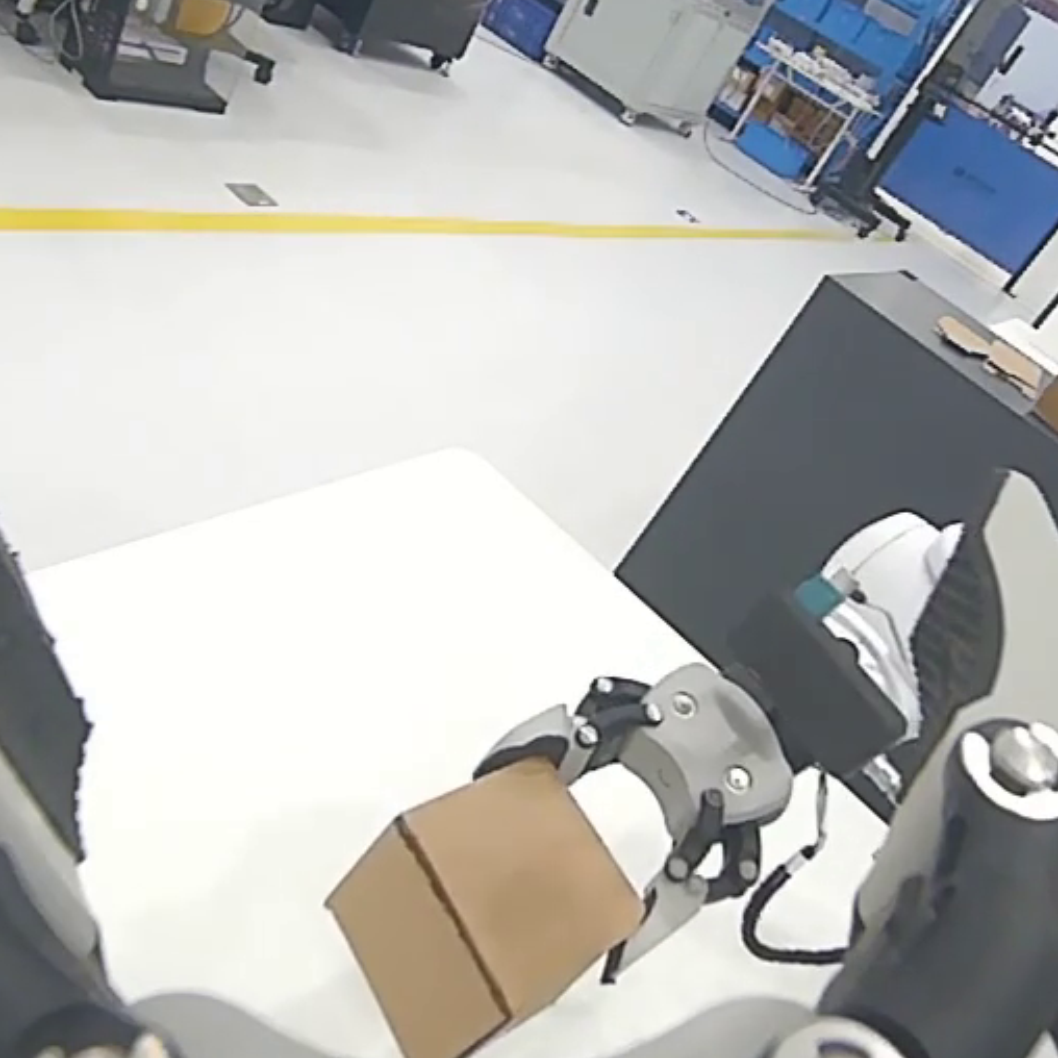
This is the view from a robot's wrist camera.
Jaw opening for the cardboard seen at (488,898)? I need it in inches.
About 4.1 in

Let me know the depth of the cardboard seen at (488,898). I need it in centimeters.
About 36.4 cm

